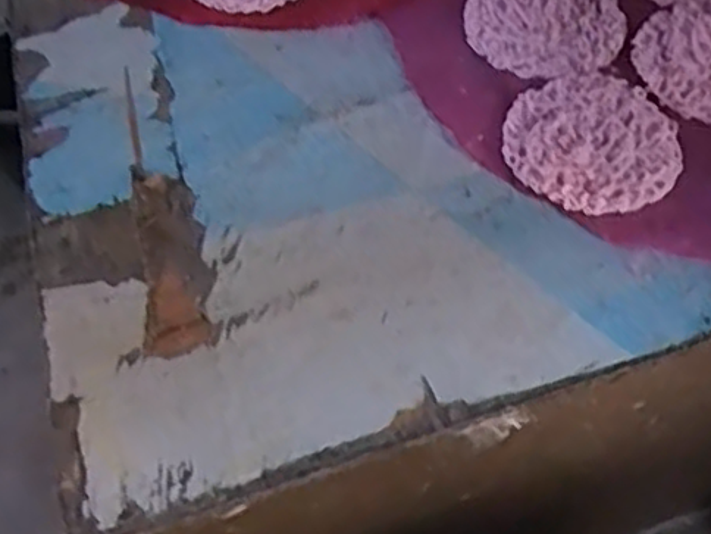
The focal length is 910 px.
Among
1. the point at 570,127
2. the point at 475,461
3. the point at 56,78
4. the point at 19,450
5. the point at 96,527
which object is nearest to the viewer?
the point at 96,527

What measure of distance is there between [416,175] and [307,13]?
0.127 m

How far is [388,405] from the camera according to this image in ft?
1.168

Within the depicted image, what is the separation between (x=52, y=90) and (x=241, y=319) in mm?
167

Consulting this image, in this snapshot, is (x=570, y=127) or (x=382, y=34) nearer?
(x=570, y=127)

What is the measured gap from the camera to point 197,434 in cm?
35.3

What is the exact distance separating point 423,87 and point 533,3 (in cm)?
7.6

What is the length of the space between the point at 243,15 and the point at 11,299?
1.173m

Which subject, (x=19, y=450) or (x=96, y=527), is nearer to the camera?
(x=96, y=527)

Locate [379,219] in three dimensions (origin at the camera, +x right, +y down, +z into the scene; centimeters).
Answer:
(1.1, -2.1, 41.3)

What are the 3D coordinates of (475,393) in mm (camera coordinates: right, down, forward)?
(47, 49, 356)

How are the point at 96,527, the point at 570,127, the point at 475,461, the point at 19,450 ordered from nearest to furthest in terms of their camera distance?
the point at 96,527, the point at 475,461, the point at 570,127, the point at 19,450

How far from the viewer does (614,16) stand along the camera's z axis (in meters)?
0.457

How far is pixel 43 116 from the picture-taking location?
452 mm

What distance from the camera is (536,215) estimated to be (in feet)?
1.326

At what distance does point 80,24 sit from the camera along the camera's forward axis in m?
0.487

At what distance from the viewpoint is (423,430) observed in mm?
345

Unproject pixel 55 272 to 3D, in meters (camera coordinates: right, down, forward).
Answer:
(-0.127, 0.002, 0.399)

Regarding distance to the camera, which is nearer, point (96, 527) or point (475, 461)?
point (96, 527)

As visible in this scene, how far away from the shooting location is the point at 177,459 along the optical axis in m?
0.348

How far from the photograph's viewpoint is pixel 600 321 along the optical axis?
37.1 centimetres

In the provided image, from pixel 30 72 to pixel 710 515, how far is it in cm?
46.2

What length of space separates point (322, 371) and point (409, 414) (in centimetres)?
4.0
